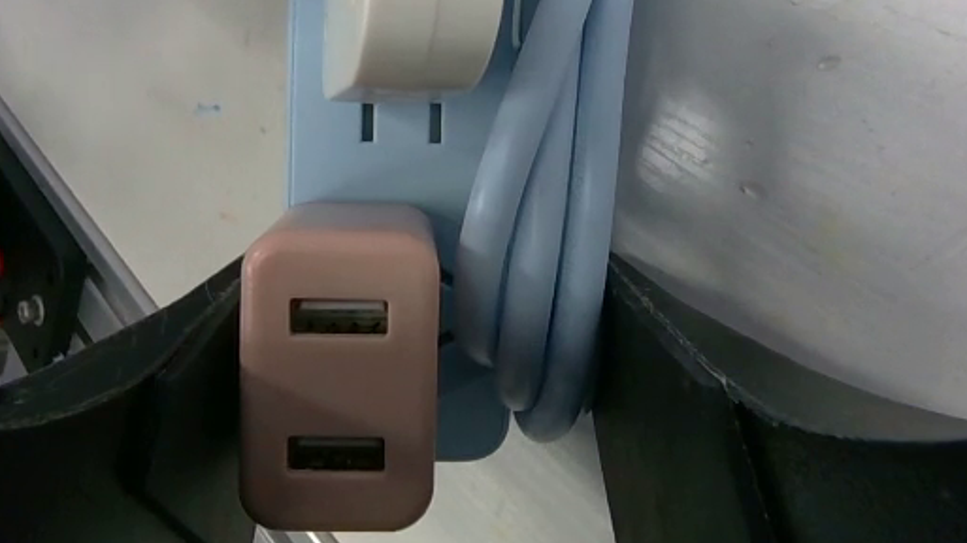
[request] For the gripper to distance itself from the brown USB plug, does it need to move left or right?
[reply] right
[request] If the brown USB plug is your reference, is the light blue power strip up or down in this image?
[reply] up
